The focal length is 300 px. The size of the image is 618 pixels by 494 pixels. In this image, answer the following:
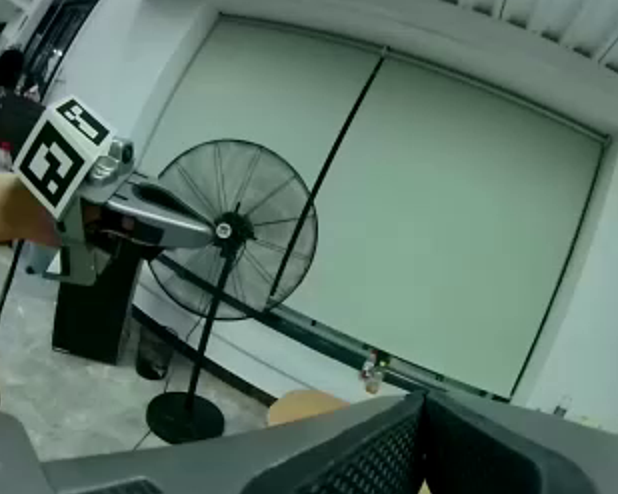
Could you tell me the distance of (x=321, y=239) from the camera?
6.711 feet

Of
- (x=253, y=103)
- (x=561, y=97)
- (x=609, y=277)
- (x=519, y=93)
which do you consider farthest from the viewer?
(x=253, y=103)

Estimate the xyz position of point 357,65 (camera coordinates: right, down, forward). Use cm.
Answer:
(27.1, -133.8, 204.7)

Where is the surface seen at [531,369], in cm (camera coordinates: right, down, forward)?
(129.6, 78.3, 141.8)

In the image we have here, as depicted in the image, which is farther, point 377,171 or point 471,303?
point 377,171

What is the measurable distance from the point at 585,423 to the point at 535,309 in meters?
0.771

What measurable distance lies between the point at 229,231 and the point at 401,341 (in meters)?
1.257

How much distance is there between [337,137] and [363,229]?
0.672 m

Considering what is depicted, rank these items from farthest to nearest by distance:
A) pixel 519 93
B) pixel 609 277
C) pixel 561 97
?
pixel 519 93 → pixel 561 97 → pixel 609 277

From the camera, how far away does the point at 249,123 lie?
2.337 m

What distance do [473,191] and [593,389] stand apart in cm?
148.5

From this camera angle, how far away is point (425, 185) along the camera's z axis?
180.0 cm

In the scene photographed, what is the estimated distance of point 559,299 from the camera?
138.3cm

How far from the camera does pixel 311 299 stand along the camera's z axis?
6.730ft

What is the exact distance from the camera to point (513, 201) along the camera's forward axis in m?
1.575

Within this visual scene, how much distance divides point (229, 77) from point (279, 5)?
0.699 meters

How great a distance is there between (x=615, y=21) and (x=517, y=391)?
7.742ft

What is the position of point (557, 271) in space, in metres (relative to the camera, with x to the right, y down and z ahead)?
(1.513, 0.157, 1.439)

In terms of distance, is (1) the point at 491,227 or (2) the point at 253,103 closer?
(1) the point at 491,227

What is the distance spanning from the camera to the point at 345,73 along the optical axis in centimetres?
207.6

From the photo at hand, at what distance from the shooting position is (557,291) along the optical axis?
143.0cm

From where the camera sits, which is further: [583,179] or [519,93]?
[519,93]

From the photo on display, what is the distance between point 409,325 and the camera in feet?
5.886
